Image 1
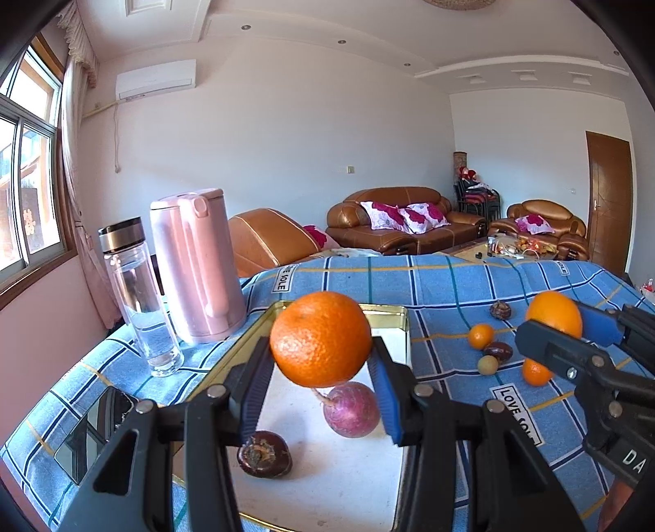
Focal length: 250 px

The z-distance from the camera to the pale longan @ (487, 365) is 234 millimeters.
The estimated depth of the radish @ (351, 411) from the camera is 179 millimeters.
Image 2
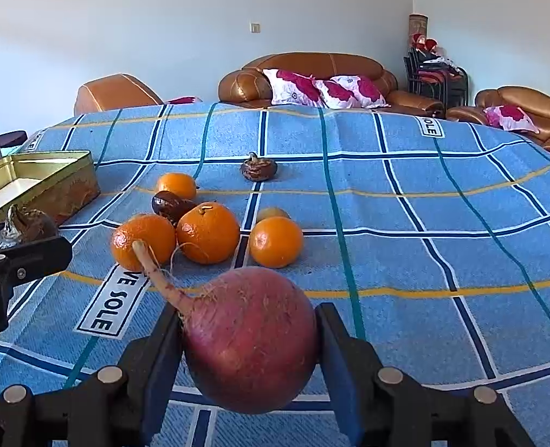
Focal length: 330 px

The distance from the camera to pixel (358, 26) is 3226 millimeters.
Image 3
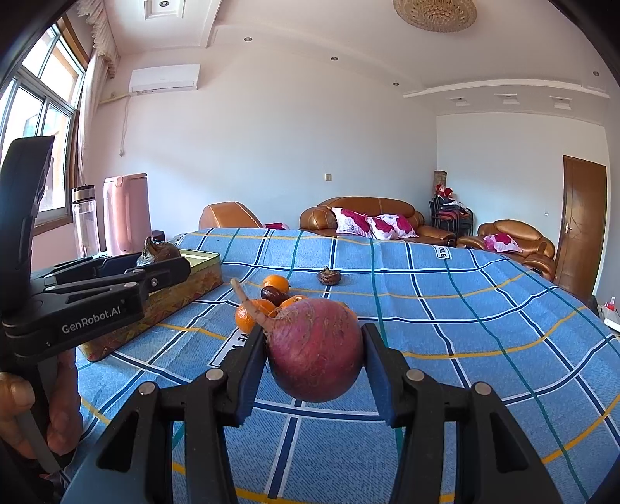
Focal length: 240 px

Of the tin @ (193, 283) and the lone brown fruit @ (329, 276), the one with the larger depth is the lone brown fruit.
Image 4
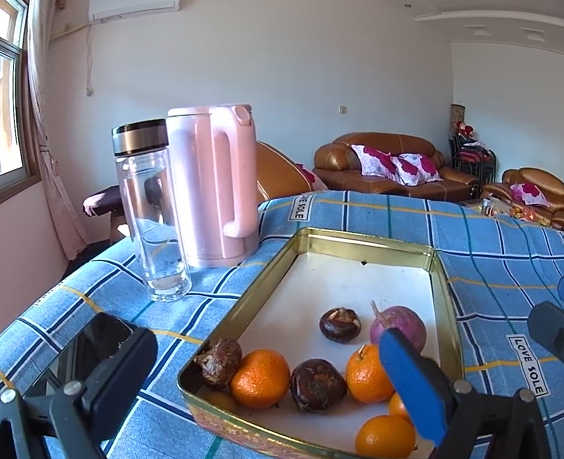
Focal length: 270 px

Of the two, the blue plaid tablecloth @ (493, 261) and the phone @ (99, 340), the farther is the blue plaid tablecloth.
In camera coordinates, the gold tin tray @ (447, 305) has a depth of 222 millimeters.
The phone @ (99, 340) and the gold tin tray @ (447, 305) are 361 millimeters apart.
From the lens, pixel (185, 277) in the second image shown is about 224 millimeters away.
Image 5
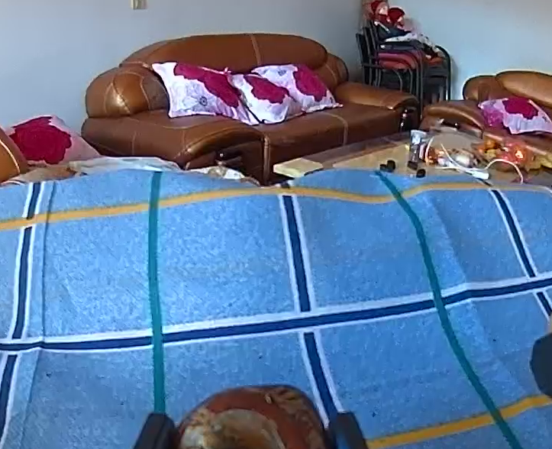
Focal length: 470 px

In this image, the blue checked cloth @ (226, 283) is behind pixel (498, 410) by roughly 47 millimeters.
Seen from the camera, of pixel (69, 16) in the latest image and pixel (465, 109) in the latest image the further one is pixel (465, 109) in the latest image.
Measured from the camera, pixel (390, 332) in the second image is 179 millimeters away.
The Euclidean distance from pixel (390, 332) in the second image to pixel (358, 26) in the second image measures 3919 millimeters.
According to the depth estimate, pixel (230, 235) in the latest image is 254 millimeters from the camera.
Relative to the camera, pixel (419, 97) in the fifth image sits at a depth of 3585 millimeters.
